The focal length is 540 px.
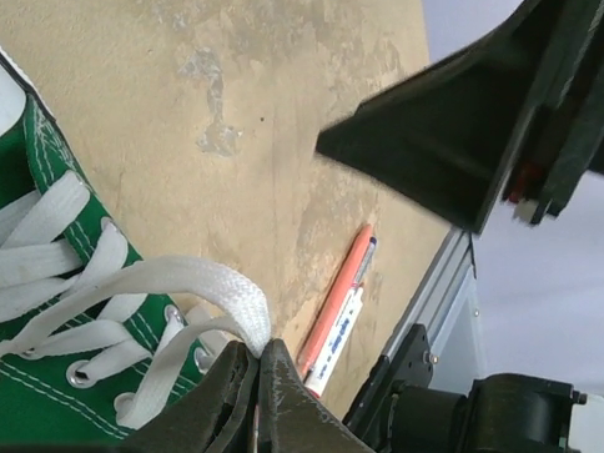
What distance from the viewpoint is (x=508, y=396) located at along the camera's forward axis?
0.400 metres

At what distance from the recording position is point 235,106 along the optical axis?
301 mm

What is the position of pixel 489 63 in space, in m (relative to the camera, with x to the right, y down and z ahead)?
(0.063, -0.055, 0.187)

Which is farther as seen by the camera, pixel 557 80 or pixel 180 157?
pixel 180 157

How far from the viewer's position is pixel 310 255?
370 mm

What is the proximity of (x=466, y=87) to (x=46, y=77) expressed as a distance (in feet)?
0.513

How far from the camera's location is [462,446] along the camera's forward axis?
15.92 inches

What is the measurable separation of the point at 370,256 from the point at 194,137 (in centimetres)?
20.4

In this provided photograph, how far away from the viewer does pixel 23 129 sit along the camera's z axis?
0.149 metres

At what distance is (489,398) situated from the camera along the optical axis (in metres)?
0.407

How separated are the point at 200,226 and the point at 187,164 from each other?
0.106ft

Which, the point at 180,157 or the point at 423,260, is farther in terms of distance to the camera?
the point at 423,260

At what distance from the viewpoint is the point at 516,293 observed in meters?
0.684

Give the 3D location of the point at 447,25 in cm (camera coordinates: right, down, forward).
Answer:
(14.6, -20.2, 55.7)

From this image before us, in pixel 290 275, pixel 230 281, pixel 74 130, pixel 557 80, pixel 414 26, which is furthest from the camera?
pixel 414 26

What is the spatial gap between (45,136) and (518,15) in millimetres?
148

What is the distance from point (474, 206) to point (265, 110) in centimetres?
15.8

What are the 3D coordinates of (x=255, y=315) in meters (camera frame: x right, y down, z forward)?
(-0.012, 0.022, 0.131)

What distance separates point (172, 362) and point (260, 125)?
0.190 meters

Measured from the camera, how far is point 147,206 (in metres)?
0.247

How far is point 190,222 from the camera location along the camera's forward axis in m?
0.271

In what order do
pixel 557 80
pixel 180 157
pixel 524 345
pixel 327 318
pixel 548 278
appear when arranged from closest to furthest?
pixel 557 80 → pixel 180 157 → pixel 327 318 → pixel 548 278 → pixel 524 345
